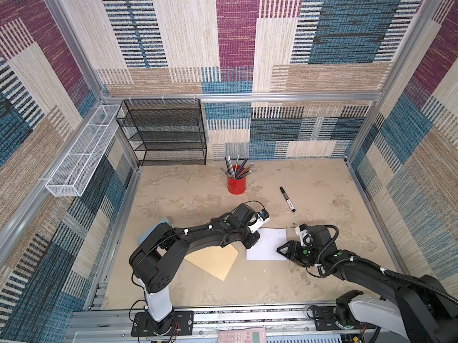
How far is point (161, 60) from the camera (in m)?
0.842
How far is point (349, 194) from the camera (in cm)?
109.5
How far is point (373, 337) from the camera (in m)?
0.719
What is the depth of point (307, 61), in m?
0.857
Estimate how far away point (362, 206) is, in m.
1.050
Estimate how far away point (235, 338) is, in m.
0.709
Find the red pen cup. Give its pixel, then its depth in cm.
(236, 185), 103.6 cm
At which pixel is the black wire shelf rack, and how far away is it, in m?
(159, 131), 1.105 m
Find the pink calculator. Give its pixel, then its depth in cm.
(240, 340), 70.7 cm
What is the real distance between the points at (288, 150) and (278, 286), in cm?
70.7
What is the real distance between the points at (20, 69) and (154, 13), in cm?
41.9
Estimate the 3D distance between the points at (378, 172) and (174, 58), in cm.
100.0
